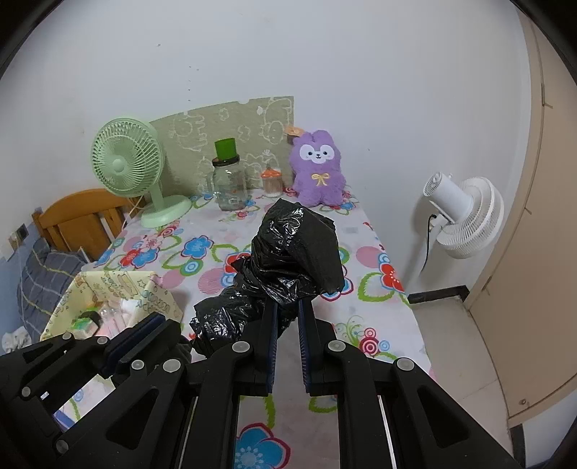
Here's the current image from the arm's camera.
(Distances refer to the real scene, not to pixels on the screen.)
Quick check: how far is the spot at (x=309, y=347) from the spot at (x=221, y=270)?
13.3 inches

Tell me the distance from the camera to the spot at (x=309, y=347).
3.0 inches

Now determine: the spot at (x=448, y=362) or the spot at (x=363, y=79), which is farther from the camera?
the spot at (x=448, y=362)

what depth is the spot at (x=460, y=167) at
23.3 inches

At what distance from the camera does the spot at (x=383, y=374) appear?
2.5 inches

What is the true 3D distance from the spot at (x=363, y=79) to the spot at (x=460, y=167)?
18.8 inches

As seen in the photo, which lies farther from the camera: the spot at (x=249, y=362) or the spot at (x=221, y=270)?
the spot at (x=221, y=270)

